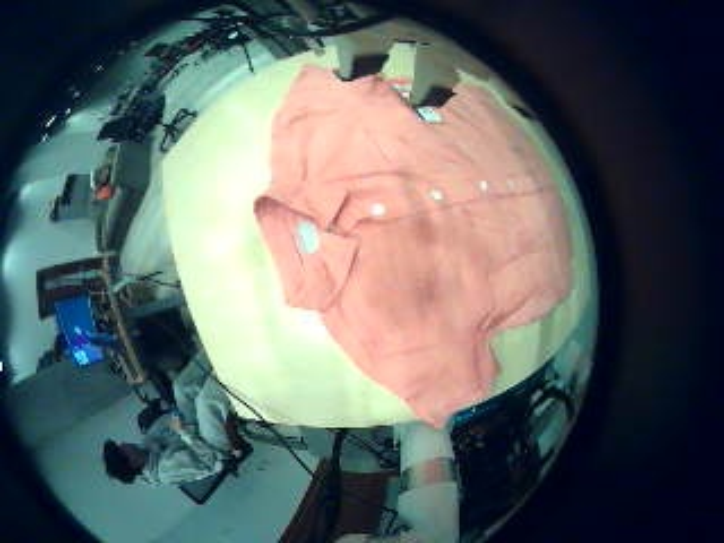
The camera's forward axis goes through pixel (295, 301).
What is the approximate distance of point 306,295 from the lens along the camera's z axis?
0.212 meters

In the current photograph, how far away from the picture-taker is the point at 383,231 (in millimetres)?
178

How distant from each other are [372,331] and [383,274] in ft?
0.251

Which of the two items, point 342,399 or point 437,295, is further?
point 342,399

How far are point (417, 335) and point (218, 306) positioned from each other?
340 millimetres

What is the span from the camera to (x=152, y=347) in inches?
51.57

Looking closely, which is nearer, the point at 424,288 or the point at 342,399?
the point at 424,288

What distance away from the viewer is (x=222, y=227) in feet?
0.892

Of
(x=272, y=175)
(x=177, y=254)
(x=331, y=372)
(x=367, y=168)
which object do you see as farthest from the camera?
(x=177, y=254)

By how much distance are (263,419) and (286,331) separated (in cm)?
22.3

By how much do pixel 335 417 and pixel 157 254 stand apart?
2418 millimetres

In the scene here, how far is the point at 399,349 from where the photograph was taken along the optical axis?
0.204 m

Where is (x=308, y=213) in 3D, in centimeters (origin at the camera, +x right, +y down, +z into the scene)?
(1.5, -10.1, 18.2)

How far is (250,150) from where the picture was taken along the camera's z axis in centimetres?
21.8

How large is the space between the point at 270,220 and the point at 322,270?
0.347ft

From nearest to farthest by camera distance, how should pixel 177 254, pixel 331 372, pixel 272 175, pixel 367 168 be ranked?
pixel 367 168 → pixel 272 175 → pixel 331 372 → pixel 177 254

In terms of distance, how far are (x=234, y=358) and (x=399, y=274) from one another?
33.4cm

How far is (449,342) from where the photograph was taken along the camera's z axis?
17.3cm

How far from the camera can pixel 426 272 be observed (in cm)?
17.2

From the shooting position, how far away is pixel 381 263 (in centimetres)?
19.1

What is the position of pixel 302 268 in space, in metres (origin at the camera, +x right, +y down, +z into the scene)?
(0.008, -0.045, 0.226)

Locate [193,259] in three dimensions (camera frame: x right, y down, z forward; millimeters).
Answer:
(-218, -90, 322)

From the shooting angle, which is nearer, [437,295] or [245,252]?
[437,295]
